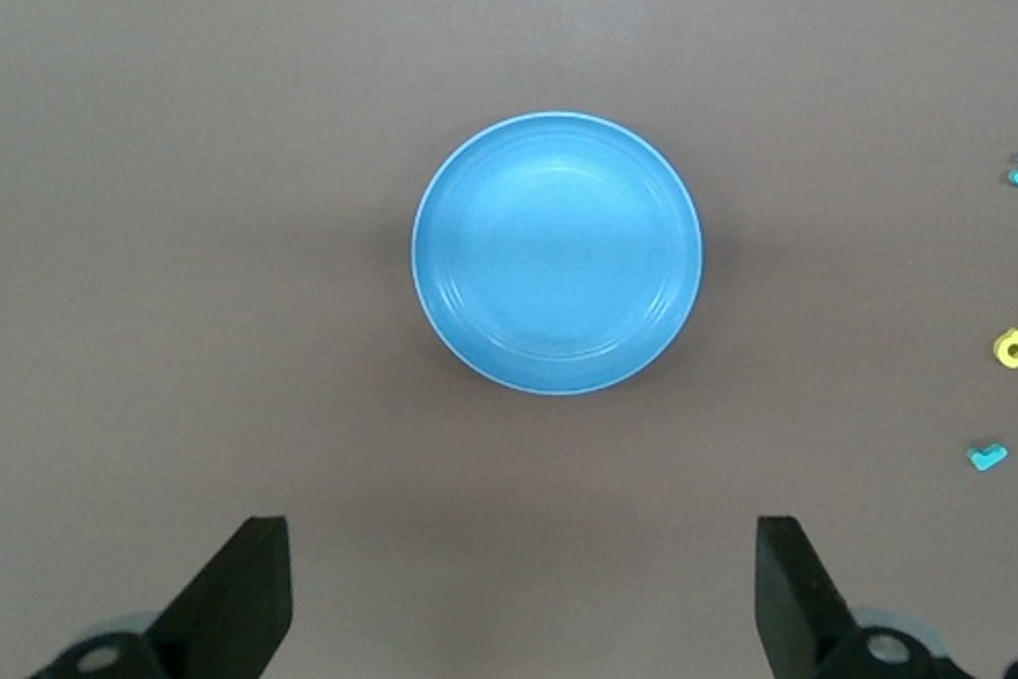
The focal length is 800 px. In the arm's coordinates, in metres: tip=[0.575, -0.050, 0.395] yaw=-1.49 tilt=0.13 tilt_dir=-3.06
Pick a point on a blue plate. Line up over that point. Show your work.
Blue plate: at (557, 225)
Going straight down, the gripper lands at: (559, 199)
Gap right in the image ≈ -0.002 m
Gap up in the image ≈ -0.019 m
Image right, in the arm's axes = (cos(yaw), sin(yaw)) = (cos(-1.49), sin(-1.49)) = (0.081, -0.997)
Image up, in the arm's axes = (-sin(yaw), cos(yaw)) = (0.997, 0.081)
Move = gap right × image right + gap up × image up = -0.002 × (0.081, -0.997) + (-0.019) × (0.997, 0.081) = (-0.019, 0.000) m
Target = tip + move = (0.575, -0.050) + (-0.019, 0.000) = (0.556, -0.050) m
Distance to move = √((-0.019)² + 0.000²) = 0.019 m
Lined up before moving (within 0.02 m)? 0.019 < 0.02, so yes
